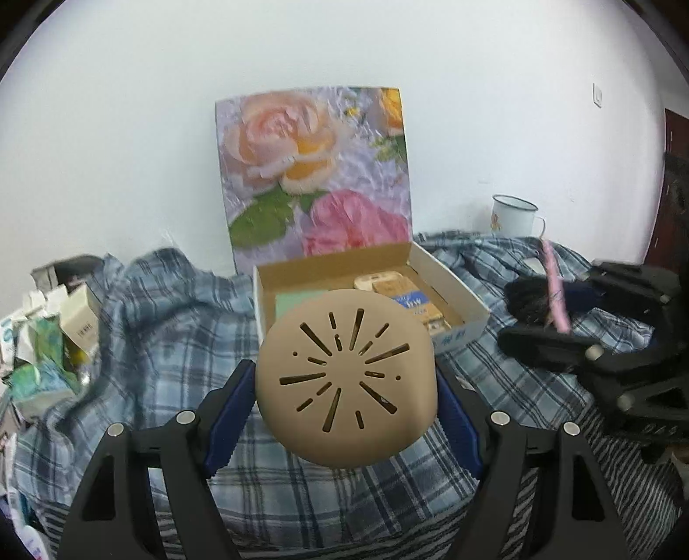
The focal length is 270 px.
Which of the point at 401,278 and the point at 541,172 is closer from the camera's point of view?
the point at 401,278

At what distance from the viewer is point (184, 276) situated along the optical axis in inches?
13.79

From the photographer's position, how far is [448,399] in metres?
0.091

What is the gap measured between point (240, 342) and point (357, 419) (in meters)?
0.234

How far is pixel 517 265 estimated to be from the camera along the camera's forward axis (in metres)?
0.366

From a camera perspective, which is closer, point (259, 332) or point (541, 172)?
point (259, 332)

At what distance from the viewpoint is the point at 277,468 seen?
16.8 centimetres

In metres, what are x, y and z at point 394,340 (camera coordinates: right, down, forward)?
(0.021, 0.025, 0.110)

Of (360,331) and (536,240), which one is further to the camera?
(536,240)

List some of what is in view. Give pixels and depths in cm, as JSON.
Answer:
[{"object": "blue plaid cloth", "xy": [168, 311], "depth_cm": 30.2}, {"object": "white enamel mug", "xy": [513, 215], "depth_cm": 44.6}, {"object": "open cardboard box", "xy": [447, 276], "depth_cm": 33.3}]

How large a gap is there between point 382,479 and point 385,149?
1.400ft

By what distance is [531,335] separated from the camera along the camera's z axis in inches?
3.95

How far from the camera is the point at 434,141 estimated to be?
453mm

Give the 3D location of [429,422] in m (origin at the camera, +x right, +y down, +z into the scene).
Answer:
(0.034, 0.056, 0.091)

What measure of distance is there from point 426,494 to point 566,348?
0.476 feet

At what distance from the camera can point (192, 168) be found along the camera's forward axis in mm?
354

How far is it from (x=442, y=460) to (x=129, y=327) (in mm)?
358

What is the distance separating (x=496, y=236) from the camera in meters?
0.458
